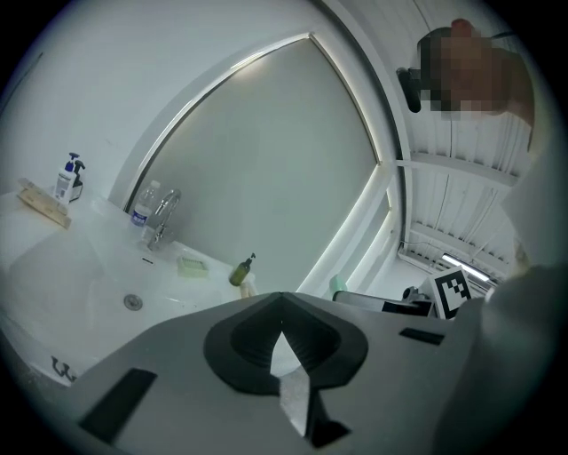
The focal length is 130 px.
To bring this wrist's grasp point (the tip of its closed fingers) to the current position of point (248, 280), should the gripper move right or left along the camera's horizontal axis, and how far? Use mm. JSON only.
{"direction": "left", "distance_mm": 195}

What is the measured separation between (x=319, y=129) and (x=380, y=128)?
79.6cm

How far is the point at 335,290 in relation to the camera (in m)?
0.171

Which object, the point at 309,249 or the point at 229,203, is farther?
the point at 309,249

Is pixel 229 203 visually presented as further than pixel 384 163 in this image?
No

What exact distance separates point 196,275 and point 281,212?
0.657m

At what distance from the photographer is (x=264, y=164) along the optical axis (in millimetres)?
769

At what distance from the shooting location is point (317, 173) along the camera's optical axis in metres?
0.984

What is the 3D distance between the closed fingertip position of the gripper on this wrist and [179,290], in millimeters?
529

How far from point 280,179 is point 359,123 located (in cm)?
109.6

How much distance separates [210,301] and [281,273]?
0.752 m

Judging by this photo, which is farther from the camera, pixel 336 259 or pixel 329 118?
pixel 336 259

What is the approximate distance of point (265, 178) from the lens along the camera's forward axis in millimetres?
802

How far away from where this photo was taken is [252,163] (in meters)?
0.731

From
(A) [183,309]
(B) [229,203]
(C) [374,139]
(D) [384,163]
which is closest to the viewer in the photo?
(A) [183,309]

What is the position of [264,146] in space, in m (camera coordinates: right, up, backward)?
(-0.107, 0.485, -0.728)

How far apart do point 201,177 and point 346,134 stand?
47.82 inches

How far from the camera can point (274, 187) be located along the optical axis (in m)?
0.851

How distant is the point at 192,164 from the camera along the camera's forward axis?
1.895ft

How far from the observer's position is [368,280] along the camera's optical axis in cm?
227.9

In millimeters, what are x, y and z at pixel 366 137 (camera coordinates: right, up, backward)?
(893, 963, -1141)

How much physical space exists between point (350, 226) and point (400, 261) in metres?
3.024

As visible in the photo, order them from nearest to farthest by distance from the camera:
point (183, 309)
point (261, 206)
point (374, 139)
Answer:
point (183, 309) → point (261, 206) → point (374, 139)

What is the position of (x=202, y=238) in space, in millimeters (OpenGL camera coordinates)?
(-478, -69, -731)

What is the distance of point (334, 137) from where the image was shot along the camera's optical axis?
0.945 m

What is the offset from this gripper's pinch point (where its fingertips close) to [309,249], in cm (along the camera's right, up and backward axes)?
(23.9, -15.4, -111.4)

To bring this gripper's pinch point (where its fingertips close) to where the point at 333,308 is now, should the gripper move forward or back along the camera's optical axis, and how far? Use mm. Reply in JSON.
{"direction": "back", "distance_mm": 32}
